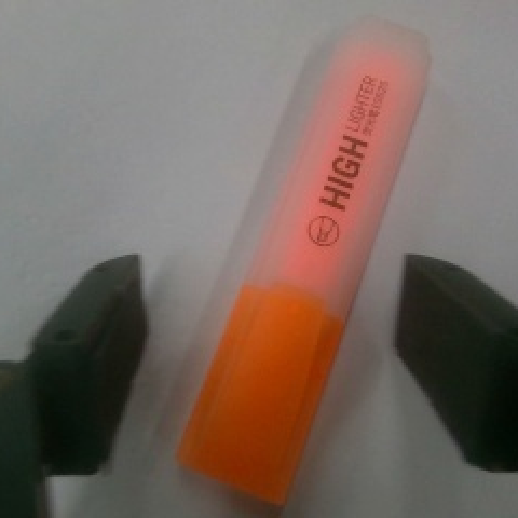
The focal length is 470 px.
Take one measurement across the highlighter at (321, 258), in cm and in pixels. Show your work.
Actual size ≈ 2.4 cm
Edge pixels: (264, 238), (361, 273)
Size in the image = √((361 − 264)² + (273 − 238)²) = 103 px
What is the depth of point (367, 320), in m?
0.117
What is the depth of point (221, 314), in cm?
11.6
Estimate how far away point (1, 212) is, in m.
0.121
